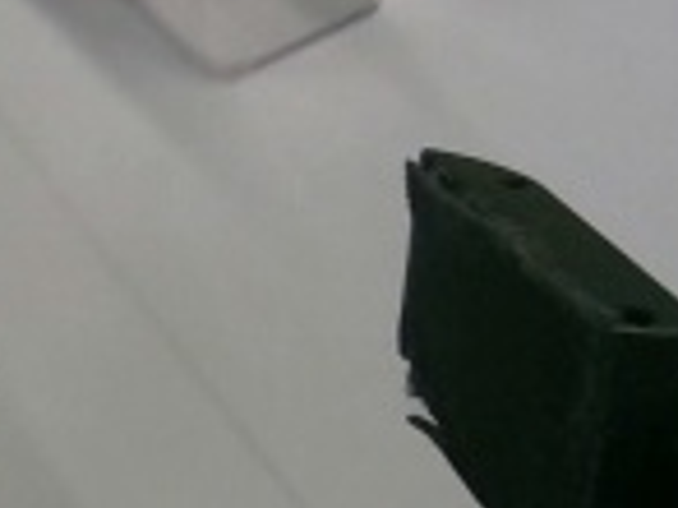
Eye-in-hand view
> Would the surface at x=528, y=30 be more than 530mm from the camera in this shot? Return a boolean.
false
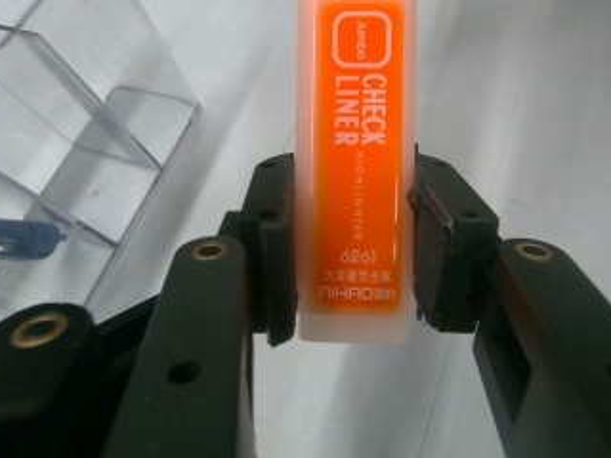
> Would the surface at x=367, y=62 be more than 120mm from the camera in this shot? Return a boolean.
false
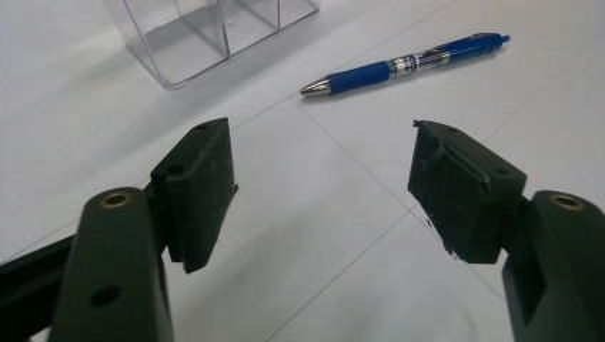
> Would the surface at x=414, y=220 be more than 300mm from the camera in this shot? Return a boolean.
false
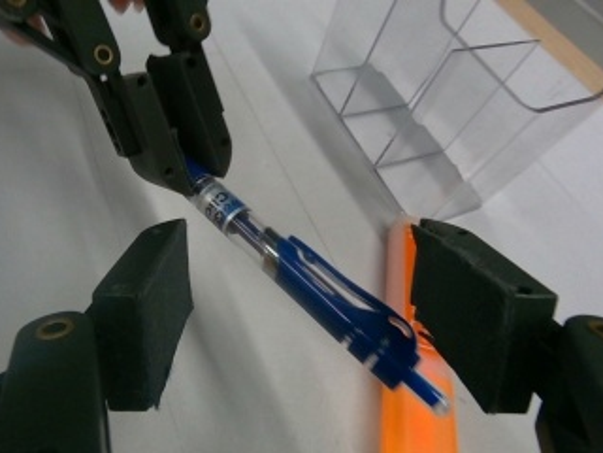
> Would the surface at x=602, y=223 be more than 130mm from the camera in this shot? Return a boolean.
true
